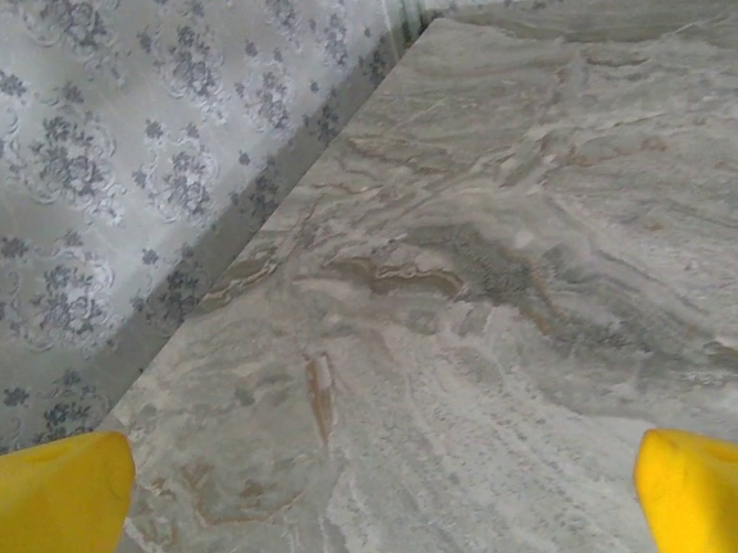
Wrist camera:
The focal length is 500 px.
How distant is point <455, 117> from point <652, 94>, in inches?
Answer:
They're about 5.4 inches apart.
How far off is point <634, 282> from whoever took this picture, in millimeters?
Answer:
240 millimeters.
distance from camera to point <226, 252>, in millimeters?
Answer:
Point <226, 252> sits about 414 millimeters away.
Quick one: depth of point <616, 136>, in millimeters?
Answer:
That's 319 millimeters.
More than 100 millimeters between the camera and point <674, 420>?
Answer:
yep
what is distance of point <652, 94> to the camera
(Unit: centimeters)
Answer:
I'd estimate 33.8 centimeters.
